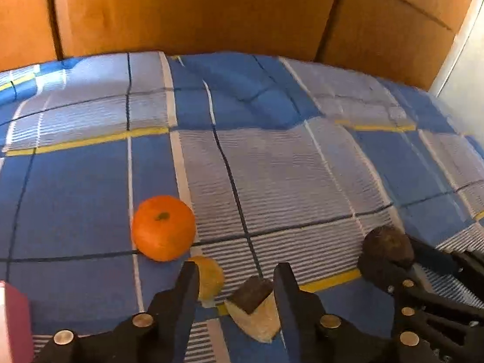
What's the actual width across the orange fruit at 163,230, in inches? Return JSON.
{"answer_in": 1.5}
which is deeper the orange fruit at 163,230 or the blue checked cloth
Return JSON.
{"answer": "blue checked cloth"}
